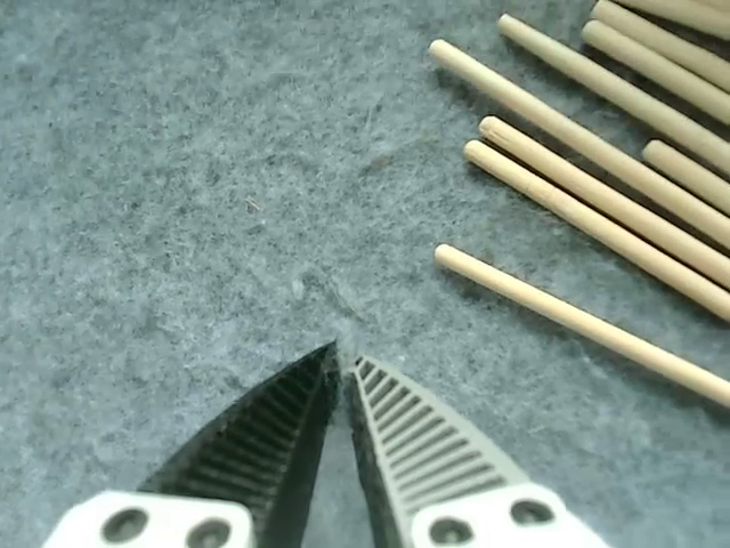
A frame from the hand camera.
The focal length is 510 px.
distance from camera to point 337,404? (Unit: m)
Approximately 0.136 m
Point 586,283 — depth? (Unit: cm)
Approximately 13.5 cm
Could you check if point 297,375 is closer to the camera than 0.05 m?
No
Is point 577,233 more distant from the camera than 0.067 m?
Yes
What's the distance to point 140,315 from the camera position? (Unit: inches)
Approximately 6.2 in
